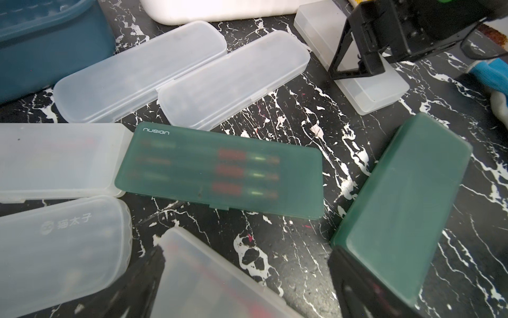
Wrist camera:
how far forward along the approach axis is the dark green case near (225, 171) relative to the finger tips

4 inches

